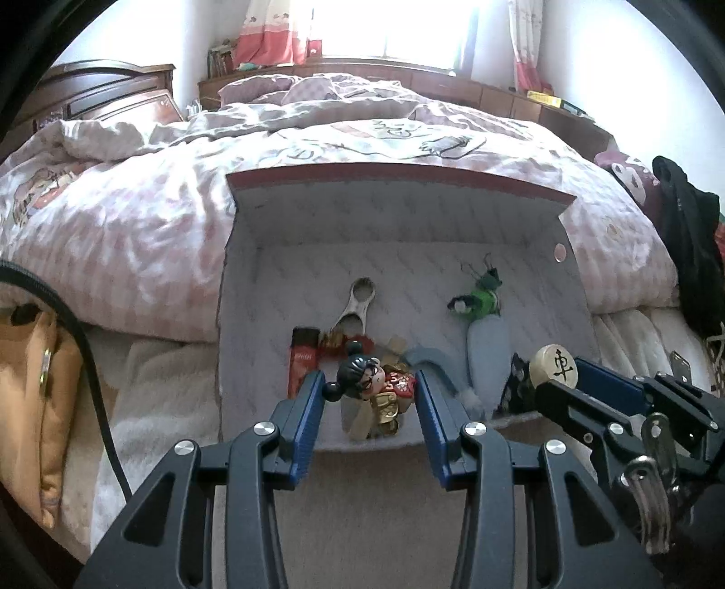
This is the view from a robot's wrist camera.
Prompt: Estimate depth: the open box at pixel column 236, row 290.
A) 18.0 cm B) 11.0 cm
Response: A

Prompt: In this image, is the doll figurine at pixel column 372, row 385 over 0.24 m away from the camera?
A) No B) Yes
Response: A

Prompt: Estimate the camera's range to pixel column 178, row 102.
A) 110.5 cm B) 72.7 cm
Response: A

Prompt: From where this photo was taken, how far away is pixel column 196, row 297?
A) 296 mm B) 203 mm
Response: B

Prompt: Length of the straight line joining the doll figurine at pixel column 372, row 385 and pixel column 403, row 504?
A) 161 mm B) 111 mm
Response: B

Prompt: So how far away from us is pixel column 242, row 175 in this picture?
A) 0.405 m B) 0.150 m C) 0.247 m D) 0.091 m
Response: B

